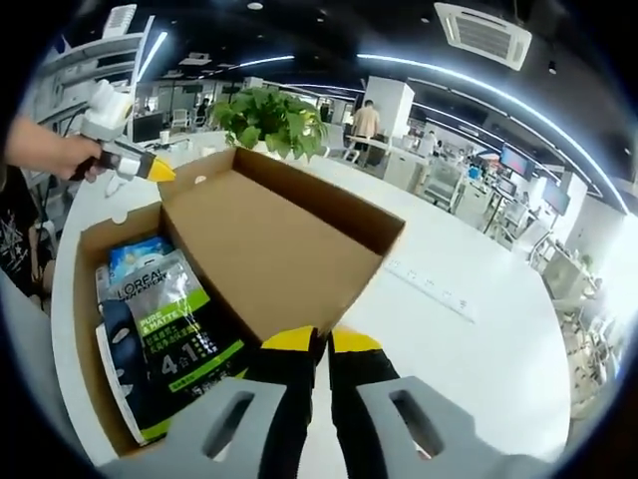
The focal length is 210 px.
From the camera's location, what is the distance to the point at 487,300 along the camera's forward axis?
344 mm

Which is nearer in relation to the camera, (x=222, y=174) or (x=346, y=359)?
(x=346, y=359)

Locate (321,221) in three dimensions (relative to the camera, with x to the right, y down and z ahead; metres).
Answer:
(0.002, -0.017, 0.236)

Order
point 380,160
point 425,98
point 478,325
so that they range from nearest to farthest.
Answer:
point 478,325
point 380,160
point 425,98

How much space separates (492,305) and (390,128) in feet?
17.476

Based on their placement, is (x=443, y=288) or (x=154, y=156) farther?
(x=443, y=288)

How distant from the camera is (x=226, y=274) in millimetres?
172

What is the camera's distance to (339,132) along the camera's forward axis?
2.915m

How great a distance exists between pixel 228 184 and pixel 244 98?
340 millimetres

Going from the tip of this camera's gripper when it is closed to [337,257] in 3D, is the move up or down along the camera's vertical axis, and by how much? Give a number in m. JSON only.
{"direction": "up", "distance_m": 0.035}

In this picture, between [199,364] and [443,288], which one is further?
[443,288]

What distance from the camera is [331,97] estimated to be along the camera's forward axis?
5.312 meters

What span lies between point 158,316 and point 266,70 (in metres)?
6.755

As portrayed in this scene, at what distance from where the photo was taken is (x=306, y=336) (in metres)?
0.098

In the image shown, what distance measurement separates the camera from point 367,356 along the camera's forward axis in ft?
0.265

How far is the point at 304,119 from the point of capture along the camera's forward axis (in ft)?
1.736

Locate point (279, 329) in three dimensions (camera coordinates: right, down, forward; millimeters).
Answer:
(-29, 68, 140)

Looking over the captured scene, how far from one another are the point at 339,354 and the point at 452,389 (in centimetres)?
24.3

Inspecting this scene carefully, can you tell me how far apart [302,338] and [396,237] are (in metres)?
0.140

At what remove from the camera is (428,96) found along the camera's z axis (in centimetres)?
425.6

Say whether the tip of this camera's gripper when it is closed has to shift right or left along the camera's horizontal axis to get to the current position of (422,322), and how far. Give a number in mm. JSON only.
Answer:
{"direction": "right", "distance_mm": 148}

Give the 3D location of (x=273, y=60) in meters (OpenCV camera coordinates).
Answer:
(-1.238, -4.745, 4.091)

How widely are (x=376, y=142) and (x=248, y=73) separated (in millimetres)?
4755

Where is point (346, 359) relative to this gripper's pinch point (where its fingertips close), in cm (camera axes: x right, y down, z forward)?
(0.0, -0.2, -4.8)

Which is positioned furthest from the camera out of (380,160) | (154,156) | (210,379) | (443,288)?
(380,160)

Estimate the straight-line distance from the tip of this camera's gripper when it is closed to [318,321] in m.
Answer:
0.026

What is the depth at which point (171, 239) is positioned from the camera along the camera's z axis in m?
0.242
